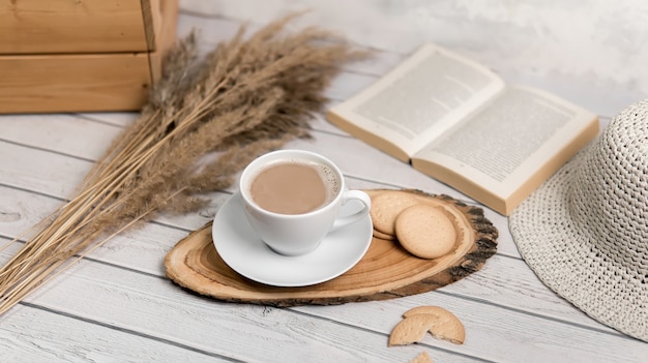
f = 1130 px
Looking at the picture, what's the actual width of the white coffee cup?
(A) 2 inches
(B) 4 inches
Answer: B
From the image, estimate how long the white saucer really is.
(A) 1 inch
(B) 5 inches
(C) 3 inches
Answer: B
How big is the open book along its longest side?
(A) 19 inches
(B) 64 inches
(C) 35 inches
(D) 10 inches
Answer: D
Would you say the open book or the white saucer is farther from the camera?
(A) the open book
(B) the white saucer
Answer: A
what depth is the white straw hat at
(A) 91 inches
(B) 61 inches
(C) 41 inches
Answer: C
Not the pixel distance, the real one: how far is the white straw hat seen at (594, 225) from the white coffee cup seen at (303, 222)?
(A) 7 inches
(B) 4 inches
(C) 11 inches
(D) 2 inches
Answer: C
